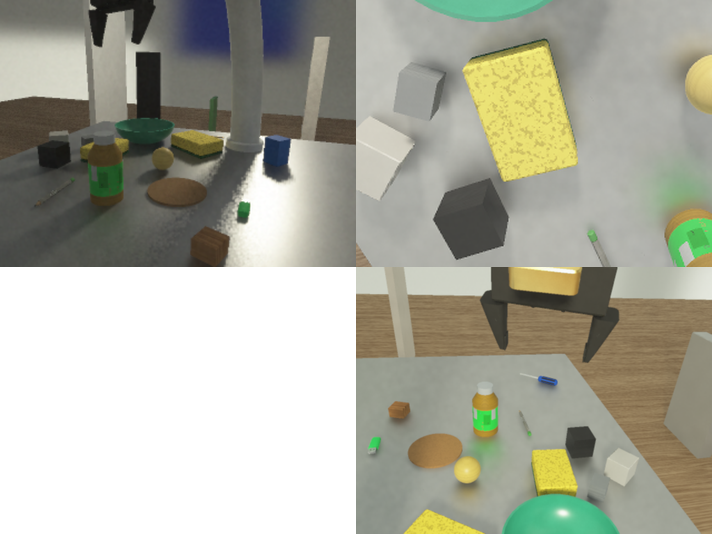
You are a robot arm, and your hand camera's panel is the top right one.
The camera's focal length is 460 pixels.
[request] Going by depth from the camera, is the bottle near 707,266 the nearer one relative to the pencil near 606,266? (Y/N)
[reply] Y
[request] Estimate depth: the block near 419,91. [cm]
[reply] 32.9 centimeters
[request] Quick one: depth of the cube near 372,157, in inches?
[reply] 13.3 inches
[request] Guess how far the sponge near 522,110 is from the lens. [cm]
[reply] 32.6 centimeters
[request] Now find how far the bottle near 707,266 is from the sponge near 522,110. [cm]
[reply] 17.6 centimeters
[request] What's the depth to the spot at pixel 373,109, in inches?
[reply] 14.4 inches
